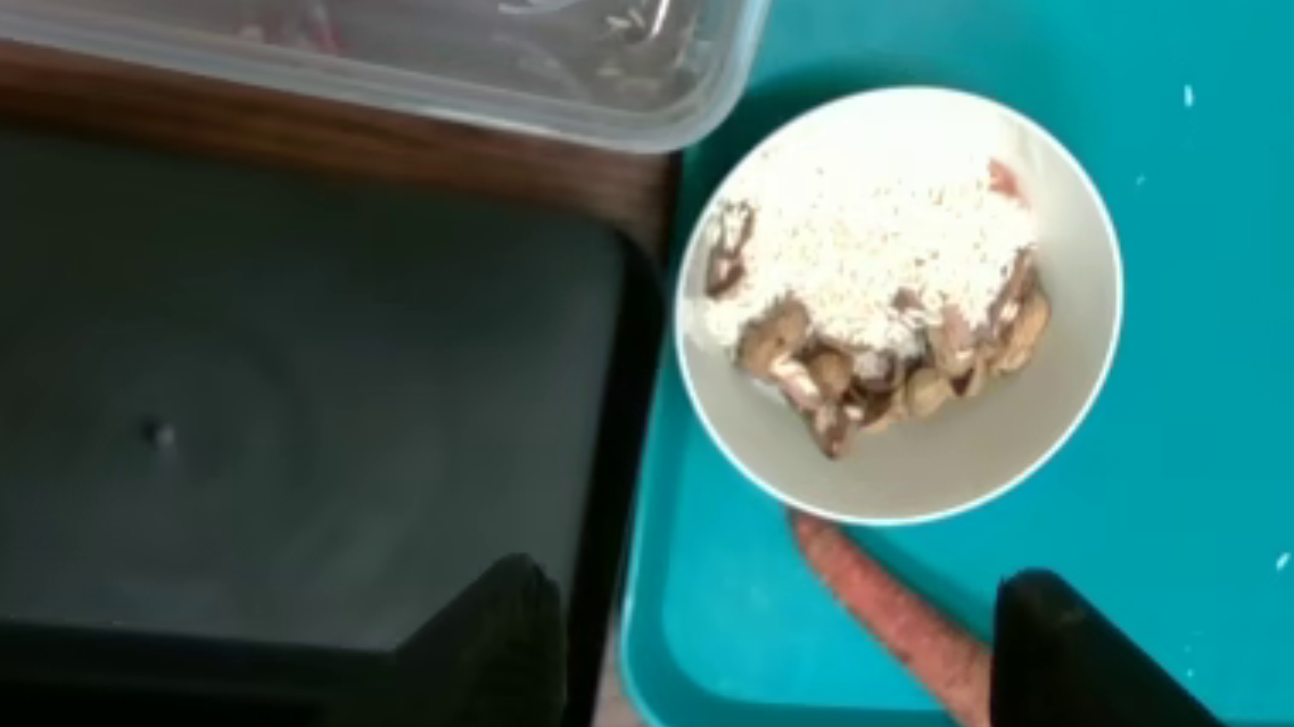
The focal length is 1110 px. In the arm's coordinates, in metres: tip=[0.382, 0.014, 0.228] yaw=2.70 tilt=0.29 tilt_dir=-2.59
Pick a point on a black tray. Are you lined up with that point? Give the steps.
Black tray: at (145, 407)
Going straight down, the gripper lands at: (649, 169)
Gap right in the image: about -0.143 m
Gap up in the image: about -0.065 m
Image right, in the arm's axes = (cos(yaw), sin(yaw)) = (cos(2.70), sin(2.70)) = (-0.904, 0.427)
Image up, in the arm's axes = (-sin(yaw), cos(yaw)) = (-0.427, -0.904)
Move = gap right * image right + gap up * image up = -0.143 * (-0.904, 0.427) + (-0.065) * (-0.427, -0.904) = (0.157, -0.002) m
Target = tip + move = (0.382, 0.014) + (0.157, -0.002) = (0.539, 0.012) m
Distance to move = sqrt(0.157^2 + (-0.002)^2) = 0.157 m
Lined up (within 0.02 m)? 0.157 >= 0.02, so no
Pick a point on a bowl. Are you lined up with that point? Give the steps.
Bowl: at (933, 469)
Going straight down, the gripper lands at: (649, 169)
Gap right in the image: about 0.077 m
Gap up in the image: about -0.082 m
Image right, in the arm's axes = (cos(yaw), sin(yaw)) = (cos(2.70), sin(2.70)) = (-0.904, 0.427)
Image up, in the arm's axes = (-sin(yaw), cos(yaw)) = (-0.427, -0.904)
Move = gap right * image right + gap up * image up = 0.077 * (-0.904, 0.427) + (-0.082) * (-0.427, -0.904) = (-0.035, 0.107) m
Target = tip + move = (0.382, 0.014) + (-0.035, 0.107) = (0.347, 0.121) m
Distance to move = sqrt((-0.035)^2 + 0.107^2) = 0.113 m
Lined up (within 0.02 m)? 0.113 >= 0.02, so no
